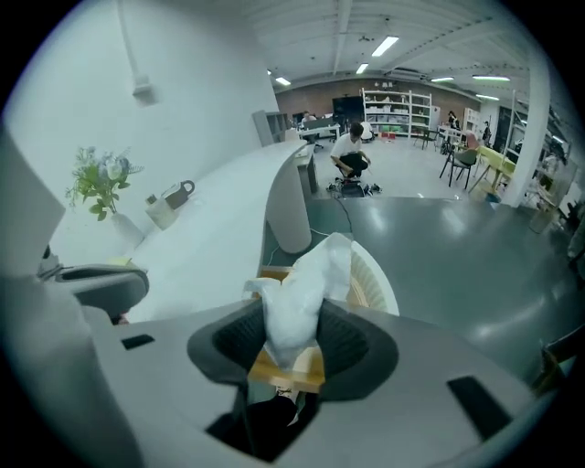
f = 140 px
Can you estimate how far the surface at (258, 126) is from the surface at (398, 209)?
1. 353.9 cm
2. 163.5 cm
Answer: 2. 163.5 cm
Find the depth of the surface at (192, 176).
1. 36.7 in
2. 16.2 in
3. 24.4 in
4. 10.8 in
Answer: 3. 24.4 in
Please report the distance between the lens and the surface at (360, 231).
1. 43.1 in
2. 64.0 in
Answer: 1. 43.1 in
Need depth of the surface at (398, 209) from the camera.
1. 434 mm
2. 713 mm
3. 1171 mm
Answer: 3. 1171 mm
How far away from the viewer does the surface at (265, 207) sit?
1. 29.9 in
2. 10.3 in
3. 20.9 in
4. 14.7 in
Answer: 2. 10.3 in
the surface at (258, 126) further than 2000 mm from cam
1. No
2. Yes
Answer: 1. No
